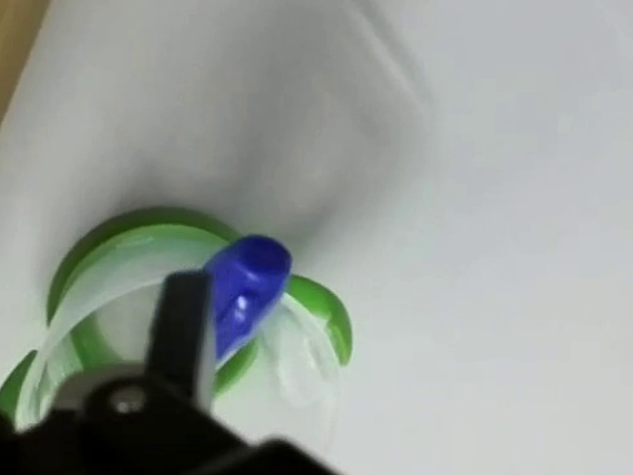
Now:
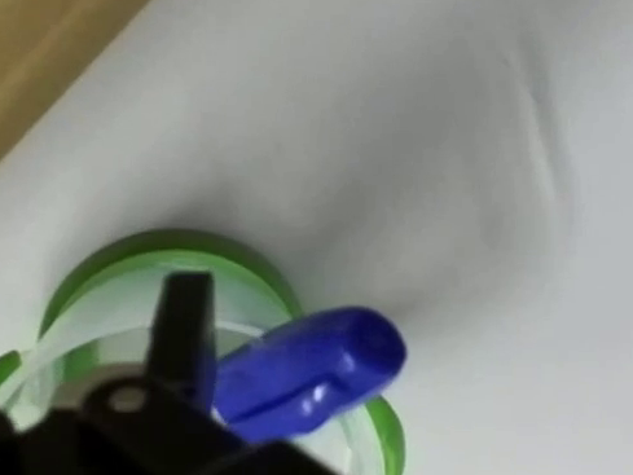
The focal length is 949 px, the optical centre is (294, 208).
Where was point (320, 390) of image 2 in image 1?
[241, 301]
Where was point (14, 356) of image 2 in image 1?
[32, 355]
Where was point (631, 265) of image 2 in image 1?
[492, 116]
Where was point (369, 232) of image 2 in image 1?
[274, 163]
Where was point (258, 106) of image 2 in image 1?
[149, 97]
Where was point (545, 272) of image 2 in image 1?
[425, 145]
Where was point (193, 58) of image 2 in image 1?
[85, 79]
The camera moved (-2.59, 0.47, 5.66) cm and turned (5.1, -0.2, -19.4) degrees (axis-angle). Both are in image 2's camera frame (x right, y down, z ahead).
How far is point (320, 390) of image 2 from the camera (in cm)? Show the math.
In image 1: (241, 301)
Lens distortion: small
Without the rotation = (241, 301) rotated by (-5.1, 0.2, 19.4) degrees = (201, 363)
Parallax in x = 201 - 320 = -119 px
Pixels from centre = 201 - 294 = -93 px
Depth = (focal length * move right - pixels from centre * move ahead) / parallax = (949 * (-2.59) - (-93) * 5.66) / (-119) = (-2457.91 - (-526.38)) / (-119) = -1931.53 / (-119) = 16.2 cm
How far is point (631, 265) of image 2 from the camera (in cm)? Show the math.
In image 1: (492, 116)
Lens distortion: small
Without the rotation = (492, 116) rotated by (-5.1, 0.2, 19.4) degrees = (500, 271)
Parallax in x = 500 - 631 = -131 px
Pixels from centre = 500 - 294 = 206 px
Depth = (focal length * move right - pixels from centre * move ahead) / parallax = (949 * (-2.59) - 206 * 5.66) / (-131) = (-2457.91 - 1165.96) / (-131) = -3623.87 / (-131) = 27.7 cm
